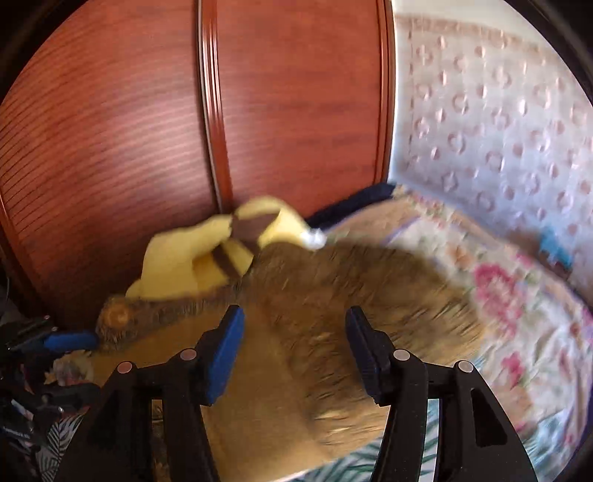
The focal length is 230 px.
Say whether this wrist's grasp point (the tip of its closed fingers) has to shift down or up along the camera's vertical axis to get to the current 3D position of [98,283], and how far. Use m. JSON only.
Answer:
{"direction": "down", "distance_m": 0.046}

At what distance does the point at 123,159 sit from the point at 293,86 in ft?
1.66

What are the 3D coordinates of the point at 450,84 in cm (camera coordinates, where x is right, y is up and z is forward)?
(90.9, 100.4, 86.6)

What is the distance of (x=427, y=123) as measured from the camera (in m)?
1.11

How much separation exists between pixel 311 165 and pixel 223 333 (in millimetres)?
757

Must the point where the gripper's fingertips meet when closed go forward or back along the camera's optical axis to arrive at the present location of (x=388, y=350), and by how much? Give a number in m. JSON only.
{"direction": "back", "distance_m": 0.049}

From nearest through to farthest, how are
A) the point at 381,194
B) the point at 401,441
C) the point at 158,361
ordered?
the point at 401,441
the point at 158,361
the point at 381,194

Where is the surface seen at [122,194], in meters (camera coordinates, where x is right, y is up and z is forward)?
(-0.430, 0.151, 0.453)

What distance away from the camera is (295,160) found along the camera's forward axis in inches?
28.21

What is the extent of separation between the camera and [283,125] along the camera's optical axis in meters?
0.62

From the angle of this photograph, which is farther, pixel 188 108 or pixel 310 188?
pixel 310 188

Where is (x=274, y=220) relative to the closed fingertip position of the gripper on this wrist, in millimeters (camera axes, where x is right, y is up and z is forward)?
(-51, 118, 414)

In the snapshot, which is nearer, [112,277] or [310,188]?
[112,277]

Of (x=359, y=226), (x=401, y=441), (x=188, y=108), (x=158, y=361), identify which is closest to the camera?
(x=401, y=441)

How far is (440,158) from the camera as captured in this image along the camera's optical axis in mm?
1178

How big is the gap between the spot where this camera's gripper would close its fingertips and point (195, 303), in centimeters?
15.9

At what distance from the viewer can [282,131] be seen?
2.068ft

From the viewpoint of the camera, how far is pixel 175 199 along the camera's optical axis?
1.822 feet

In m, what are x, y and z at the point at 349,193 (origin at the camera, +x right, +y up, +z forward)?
(0.229, 0.263, 0.964)

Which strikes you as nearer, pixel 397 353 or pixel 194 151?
pixel 397 353

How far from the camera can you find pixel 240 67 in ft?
1.45

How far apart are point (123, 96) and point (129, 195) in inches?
9.93

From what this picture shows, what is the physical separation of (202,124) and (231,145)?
0.341 feet

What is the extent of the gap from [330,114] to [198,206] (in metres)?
0.53

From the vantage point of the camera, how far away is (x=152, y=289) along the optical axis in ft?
1.13

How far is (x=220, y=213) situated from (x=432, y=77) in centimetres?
142.7

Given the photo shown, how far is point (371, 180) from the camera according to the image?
101.5 cm
